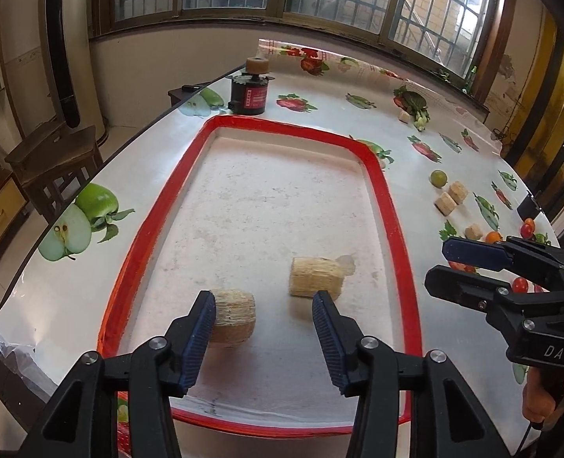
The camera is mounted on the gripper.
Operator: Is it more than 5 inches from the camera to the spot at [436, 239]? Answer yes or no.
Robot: yes
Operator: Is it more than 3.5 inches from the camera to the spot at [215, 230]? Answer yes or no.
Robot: yes
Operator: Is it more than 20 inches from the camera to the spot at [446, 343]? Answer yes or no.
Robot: no
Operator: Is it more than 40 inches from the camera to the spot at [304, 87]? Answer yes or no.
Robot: no
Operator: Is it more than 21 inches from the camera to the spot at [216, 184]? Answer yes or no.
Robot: no
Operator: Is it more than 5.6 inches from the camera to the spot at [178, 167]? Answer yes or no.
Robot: yes
